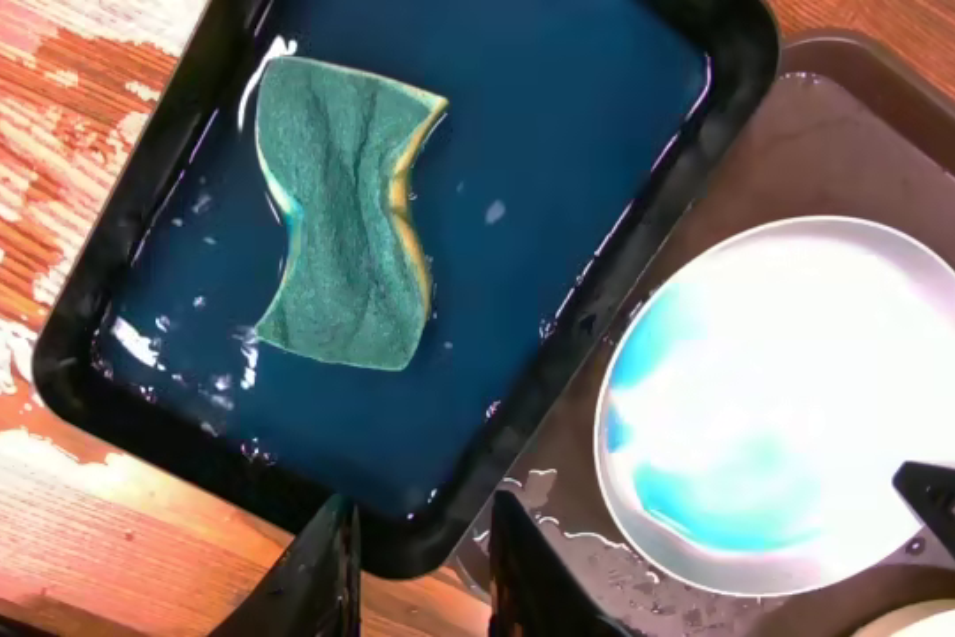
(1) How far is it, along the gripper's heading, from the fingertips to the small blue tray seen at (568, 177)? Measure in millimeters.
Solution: 181 mm
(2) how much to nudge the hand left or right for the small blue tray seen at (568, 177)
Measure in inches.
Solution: 2.5 in right
